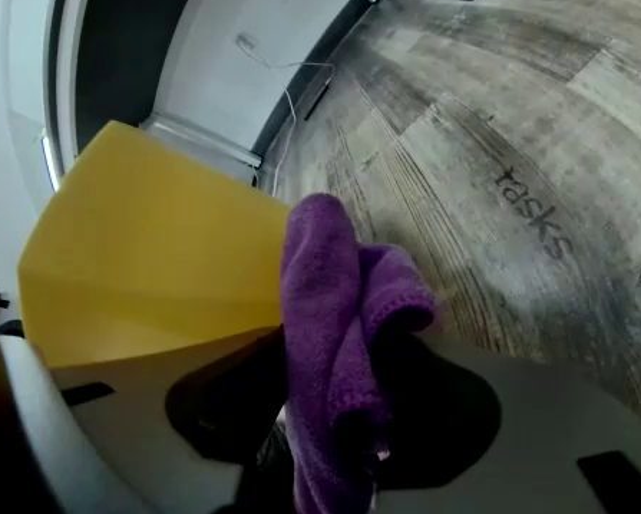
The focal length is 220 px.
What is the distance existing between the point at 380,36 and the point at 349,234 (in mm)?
742

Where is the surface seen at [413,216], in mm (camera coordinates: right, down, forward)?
(118, -50, 255)

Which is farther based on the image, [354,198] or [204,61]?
[204,61]

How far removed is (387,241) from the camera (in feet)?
0.932

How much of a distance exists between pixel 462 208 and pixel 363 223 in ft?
0.522

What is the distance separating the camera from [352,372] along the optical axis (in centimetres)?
8.2

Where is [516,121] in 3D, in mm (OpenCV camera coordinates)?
(209, -136, 149)

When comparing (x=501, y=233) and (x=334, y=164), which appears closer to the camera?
(x=501, y=233)

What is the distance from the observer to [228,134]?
1.101 m

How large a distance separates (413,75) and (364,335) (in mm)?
448

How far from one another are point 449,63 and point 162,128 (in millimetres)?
1361

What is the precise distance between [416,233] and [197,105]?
1.298 metres

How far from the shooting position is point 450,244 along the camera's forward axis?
207mm

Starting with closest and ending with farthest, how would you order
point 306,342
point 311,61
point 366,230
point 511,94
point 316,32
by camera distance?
point 306,342 → point 511,94 → point 366,230 → point 316,32 → point 311,61

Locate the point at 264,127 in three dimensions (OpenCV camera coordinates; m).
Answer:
(-0.331, -0.732, 1.083)

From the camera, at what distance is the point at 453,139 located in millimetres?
218

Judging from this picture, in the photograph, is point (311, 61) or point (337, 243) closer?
point (337, 243)

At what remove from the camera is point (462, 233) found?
197mm

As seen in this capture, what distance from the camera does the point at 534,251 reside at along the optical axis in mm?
136

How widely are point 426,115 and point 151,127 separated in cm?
132.6

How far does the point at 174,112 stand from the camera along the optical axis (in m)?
0.920

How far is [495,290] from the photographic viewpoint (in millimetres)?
161

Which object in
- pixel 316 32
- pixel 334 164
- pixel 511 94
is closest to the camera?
pixel 511 94
